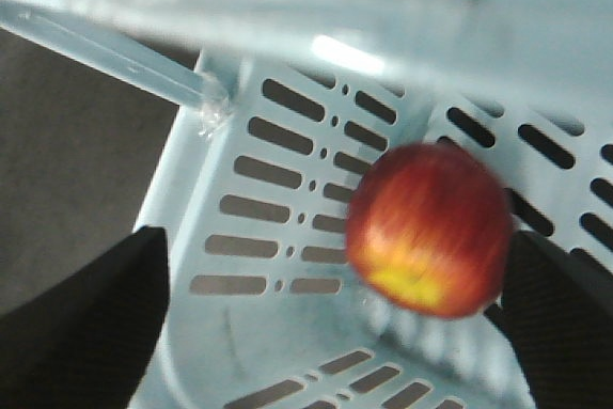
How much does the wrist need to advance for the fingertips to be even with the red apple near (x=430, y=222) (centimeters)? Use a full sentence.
Counting only the direction the gripper points, the red apple near (x=430, y=222) is ahead of the jaw tips by 9.5 cm.
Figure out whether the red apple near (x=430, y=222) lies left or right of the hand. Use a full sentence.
In the photo, the red apple near (x=430, y=222) is found to the right of the gripper.
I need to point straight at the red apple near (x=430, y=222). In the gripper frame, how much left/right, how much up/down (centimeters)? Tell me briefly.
It's 3.6 cm to the right and 3.9 cm down.
